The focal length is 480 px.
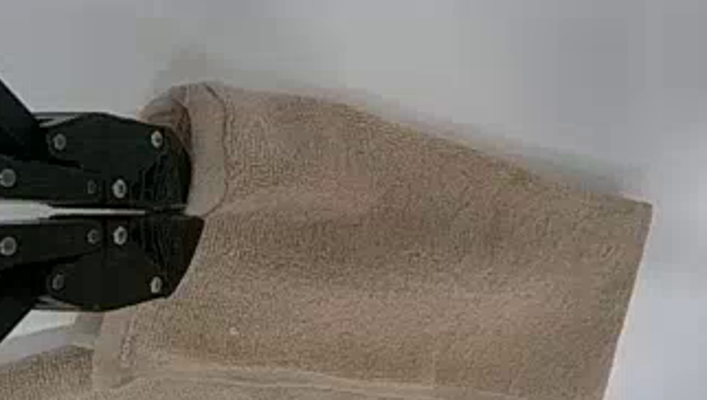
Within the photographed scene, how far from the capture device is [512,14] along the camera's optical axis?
0.263 meters

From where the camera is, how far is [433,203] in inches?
10.83

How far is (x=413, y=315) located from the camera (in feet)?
0.946

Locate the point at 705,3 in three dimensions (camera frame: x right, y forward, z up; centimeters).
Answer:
(22.6, 30.1, 12.6)

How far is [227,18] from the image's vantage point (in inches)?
8.68

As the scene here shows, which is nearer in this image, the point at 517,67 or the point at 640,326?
the point at 517,67

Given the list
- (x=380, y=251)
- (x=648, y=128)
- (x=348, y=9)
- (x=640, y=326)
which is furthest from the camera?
(x=640, y=326)

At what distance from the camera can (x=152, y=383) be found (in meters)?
0.255

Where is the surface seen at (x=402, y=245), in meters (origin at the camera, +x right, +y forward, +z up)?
(0.028, 0.273, -0.026)

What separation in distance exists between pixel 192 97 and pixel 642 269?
341mm

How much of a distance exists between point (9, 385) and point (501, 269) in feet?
0.892

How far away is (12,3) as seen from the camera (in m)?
0.195

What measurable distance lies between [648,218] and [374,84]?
0.214m

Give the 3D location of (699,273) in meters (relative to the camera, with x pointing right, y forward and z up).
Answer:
(0.286, 0.384, -0.061)

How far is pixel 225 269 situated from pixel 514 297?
18.3 centimetres

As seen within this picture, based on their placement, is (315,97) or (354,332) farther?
(354,332)

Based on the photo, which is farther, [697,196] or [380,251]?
[697,196]

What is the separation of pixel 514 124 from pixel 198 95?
7.08 inches

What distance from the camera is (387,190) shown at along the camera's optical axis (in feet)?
0.863

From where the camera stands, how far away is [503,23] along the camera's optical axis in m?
0.263

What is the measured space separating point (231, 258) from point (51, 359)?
0.338 feet

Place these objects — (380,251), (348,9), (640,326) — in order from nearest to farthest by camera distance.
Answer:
(348,9) < (380,251) < (640,326)

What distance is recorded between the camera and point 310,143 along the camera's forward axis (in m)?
0.239
